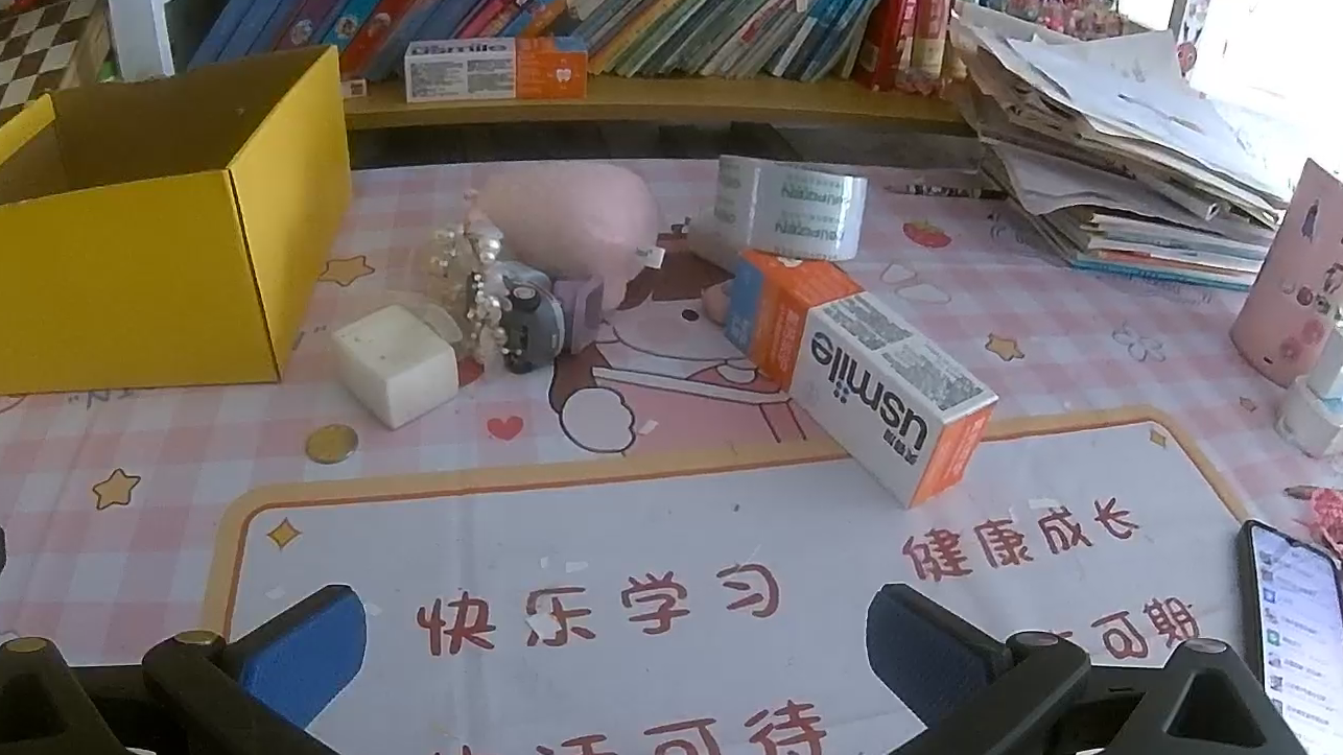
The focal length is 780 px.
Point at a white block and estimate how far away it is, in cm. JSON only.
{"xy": [395, 362], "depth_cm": 34.7}
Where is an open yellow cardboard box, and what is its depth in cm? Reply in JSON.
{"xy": [107, 275], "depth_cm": 31.8}
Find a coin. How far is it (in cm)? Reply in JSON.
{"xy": [329, 444], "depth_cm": 34.4}
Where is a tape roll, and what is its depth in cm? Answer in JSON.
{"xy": [791, 207], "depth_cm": 37.7}
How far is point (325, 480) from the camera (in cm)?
32.7
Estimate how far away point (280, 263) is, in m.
0.37
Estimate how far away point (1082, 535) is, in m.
0.32
